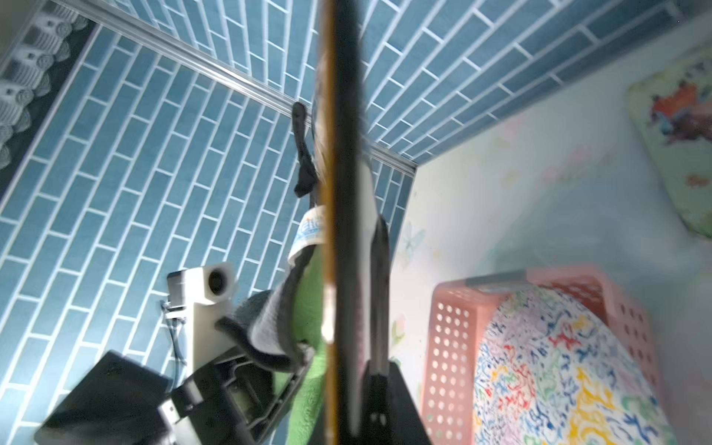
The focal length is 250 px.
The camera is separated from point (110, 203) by 20.5 in.
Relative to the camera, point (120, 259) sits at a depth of 20.5 in.
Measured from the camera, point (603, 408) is 7.1 in away.
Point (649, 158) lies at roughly 10.3 in from the camera.
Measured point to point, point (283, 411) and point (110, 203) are 23.7 in apart.
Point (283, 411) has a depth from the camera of 7.0 in.
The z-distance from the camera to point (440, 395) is 13.7 in.
